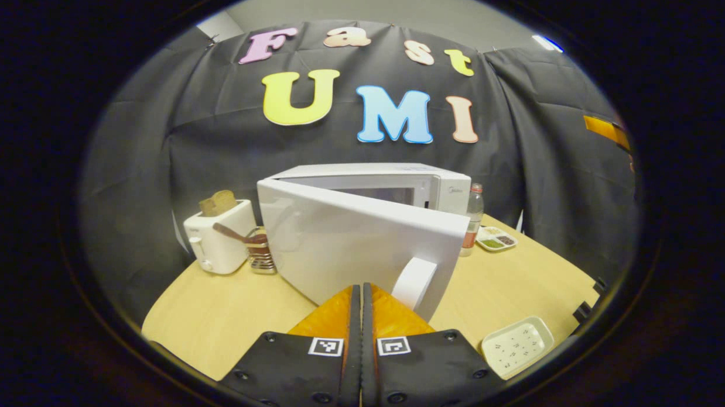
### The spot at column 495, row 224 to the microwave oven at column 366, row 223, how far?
32.0 inches

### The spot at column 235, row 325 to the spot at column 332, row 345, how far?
14.4 inches

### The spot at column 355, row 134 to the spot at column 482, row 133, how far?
28.0 inches

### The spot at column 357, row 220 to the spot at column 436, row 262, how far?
3.3 inches

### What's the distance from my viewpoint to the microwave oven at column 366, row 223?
6.8 inches

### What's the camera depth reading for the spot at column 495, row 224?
27.6 inches

